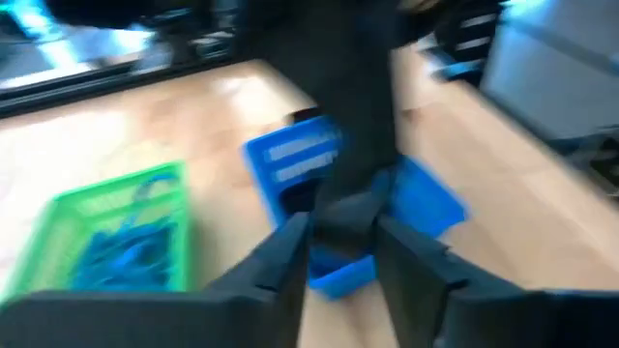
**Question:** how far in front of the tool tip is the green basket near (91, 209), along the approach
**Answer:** Roughly 14.3 cm

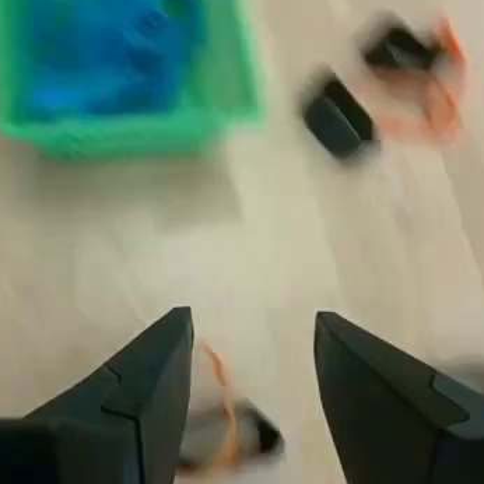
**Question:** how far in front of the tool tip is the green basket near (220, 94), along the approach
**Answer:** Roughly 15.5 cm

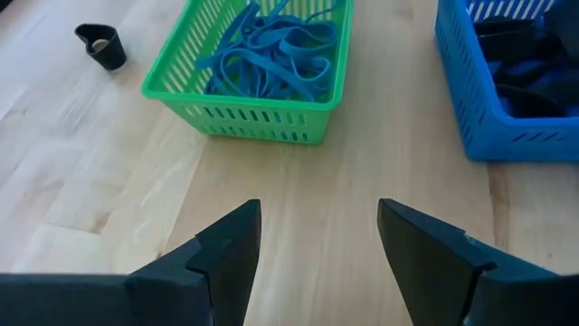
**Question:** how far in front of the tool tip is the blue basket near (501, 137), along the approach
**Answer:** Roughly 4.6 cm

